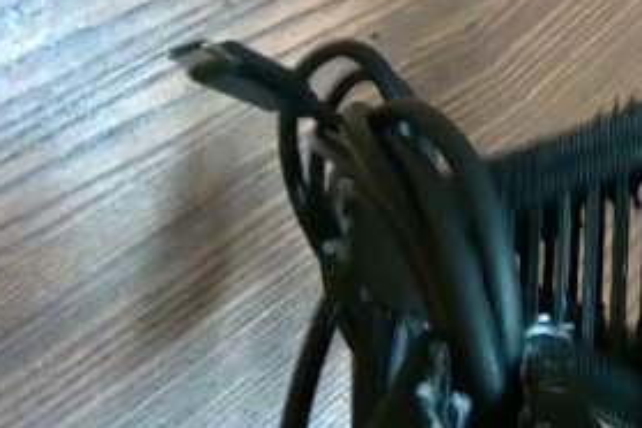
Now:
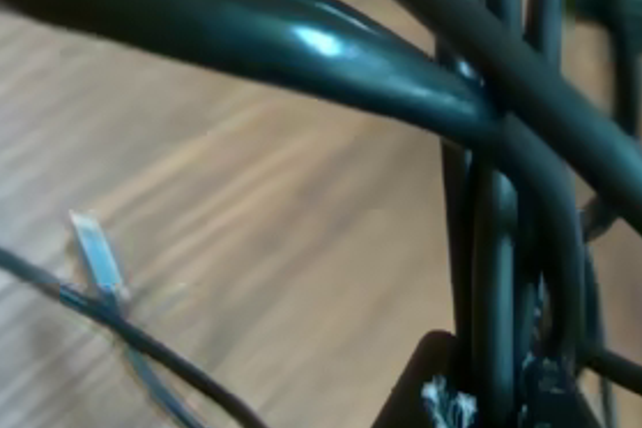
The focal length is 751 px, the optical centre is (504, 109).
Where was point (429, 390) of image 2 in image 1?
on the gripper
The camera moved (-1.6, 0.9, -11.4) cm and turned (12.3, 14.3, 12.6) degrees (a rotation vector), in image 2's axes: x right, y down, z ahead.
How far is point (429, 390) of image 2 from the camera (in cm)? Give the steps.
In image 1: it moves with the camera, so can't triangulate
Depth ≈ 7.5 cm
